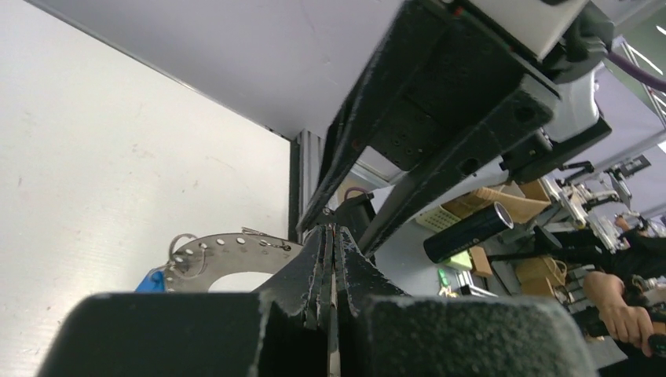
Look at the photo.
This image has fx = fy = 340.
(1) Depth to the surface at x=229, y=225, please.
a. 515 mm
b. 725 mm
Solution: a
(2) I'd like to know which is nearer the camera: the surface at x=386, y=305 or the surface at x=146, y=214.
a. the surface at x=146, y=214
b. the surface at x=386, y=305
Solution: b
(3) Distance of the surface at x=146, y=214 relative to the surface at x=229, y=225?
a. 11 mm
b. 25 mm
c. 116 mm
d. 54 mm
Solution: c
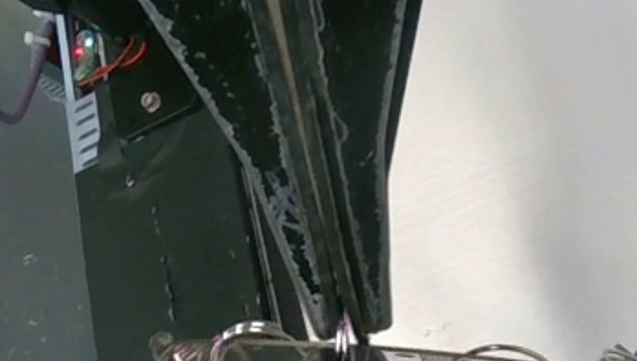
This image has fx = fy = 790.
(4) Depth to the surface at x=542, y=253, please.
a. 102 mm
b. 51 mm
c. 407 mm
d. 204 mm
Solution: c
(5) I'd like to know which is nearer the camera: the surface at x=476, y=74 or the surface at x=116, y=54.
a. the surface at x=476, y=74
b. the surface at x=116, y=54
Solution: a
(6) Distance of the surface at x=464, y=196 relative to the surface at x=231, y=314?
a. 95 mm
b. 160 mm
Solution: b
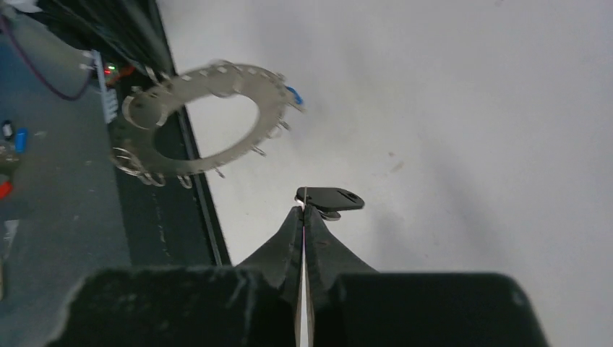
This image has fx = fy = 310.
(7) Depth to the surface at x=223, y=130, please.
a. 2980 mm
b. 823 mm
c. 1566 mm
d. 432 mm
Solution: d
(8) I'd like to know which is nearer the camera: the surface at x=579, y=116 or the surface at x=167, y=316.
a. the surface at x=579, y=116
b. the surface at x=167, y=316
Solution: b
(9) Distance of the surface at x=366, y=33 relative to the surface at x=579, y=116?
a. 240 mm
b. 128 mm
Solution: a
